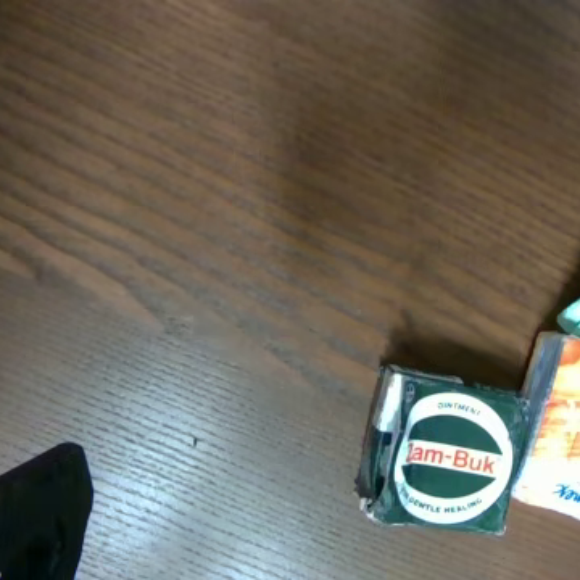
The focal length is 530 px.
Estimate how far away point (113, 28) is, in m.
0.225
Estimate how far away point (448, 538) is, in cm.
24.7
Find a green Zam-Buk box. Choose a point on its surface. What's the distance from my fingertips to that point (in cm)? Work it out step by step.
Where the fingertips would meet: pixel (333, 476), depth ~ 9.5 cm
Green Zam-Buk box: pixel (448, 427), depth ~ 21.5 cm
Ahead = object depth - fingertip depth = 21.5 - 9.5 = 12.0 cm
Right of the fingertips ~ 4.6 cm
Down from the fingertips ~ 2.2 cm
Total distance = sqrt(ahead**2 + right**2 + down**2) = sqrt(12.0**2 + 4.6**2 + 2.2**2) = 13.0 cm
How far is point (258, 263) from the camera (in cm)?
23.4
